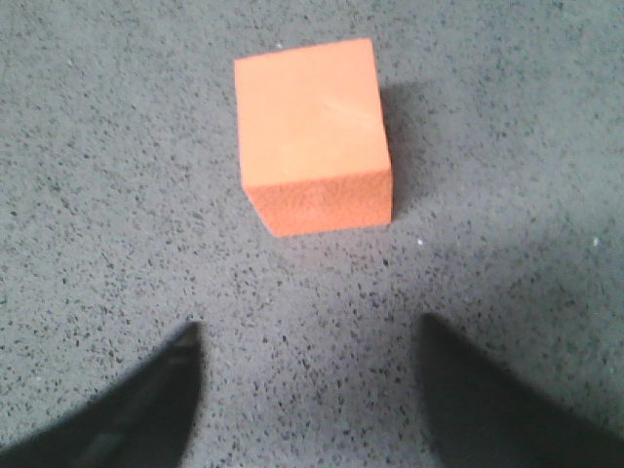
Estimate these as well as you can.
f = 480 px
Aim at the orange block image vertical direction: Up.
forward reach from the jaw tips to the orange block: 8.3 cm.
